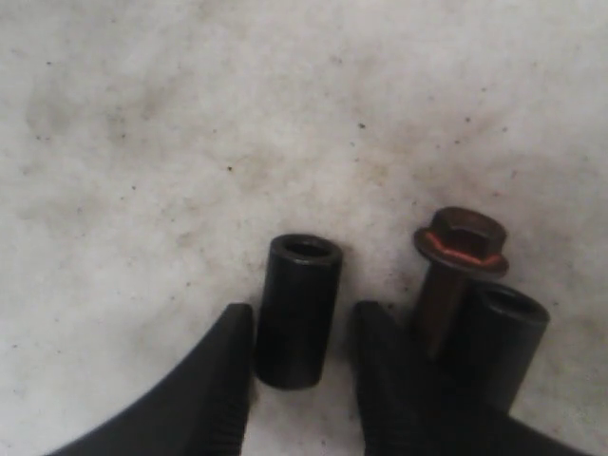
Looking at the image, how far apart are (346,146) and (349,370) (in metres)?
0.06

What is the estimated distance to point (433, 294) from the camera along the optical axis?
102 mm

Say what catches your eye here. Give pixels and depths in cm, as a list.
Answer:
- spare rust-red flanged bolt (458, 248): 9.5 cm
- stained white bench cloth (143, 143): 11.6 cm
- short black cylindrical metal sleeve (301, 284): 10.2 cm

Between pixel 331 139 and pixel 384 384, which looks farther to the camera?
pixel 331 139

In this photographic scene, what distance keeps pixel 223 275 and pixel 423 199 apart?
54 mm

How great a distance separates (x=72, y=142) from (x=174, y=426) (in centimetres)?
8.1

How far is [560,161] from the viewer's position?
102 millimetres

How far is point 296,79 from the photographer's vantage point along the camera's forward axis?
106 millimetres

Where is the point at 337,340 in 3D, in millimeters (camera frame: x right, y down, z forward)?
(9, 35, 121)

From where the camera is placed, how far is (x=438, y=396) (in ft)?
0.25

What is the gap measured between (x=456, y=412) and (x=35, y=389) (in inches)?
5.02

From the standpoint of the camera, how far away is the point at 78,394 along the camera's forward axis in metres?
0.14

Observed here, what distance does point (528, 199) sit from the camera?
4.13 inches

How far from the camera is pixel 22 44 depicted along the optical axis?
11.4 centimetres

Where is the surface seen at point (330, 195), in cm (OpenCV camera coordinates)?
(0.6, -0.3, 11.2)

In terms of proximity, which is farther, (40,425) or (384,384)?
(40,425)

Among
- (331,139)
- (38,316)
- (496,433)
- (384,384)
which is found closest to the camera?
(496,433)

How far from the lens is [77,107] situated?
0.381ft
